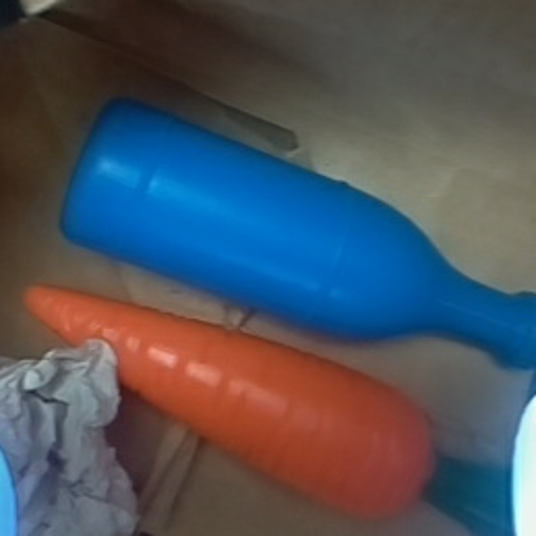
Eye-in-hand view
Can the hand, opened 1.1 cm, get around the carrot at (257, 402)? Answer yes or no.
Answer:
No.
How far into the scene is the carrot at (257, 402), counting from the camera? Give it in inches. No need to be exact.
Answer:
Around 6 in.
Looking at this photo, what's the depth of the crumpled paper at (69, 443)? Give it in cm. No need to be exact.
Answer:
Around 13 cm.
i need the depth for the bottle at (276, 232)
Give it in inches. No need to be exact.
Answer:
Around 6 in.
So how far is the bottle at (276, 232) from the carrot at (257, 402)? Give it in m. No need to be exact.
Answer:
Around 0.04 m.
